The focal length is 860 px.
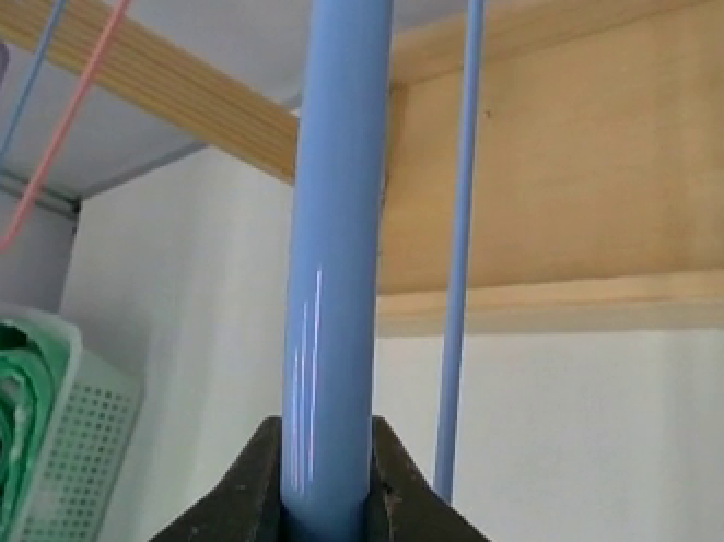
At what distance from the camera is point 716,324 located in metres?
0.484

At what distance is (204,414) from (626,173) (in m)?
0.431

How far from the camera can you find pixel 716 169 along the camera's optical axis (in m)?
0.520

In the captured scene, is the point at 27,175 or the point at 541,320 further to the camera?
the point at 27,175

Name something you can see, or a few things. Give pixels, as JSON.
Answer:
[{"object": "blue hanger", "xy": [348, 112]}]

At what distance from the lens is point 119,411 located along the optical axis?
82.6 centimetres

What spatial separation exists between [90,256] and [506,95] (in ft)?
1.940

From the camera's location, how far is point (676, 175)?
1.760 ft

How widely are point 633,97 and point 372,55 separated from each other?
0.511 m

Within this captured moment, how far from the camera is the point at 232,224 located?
2.805 ft

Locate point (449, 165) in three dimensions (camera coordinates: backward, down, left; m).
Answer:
(-0.671, -0.082, -0.067)

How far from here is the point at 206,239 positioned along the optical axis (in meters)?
0.877

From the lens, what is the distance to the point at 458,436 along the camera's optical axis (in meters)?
0.583

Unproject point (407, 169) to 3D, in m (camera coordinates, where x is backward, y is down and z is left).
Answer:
(-0.702, -0.082, -0.037)

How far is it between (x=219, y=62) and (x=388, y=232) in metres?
0.277

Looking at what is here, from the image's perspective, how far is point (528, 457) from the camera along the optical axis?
0.540 meters

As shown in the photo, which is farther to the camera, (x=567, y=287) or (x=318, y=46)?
(x=567, y=287)

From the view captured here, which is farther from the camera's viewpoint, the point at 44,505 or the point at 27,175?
the point at 27,175
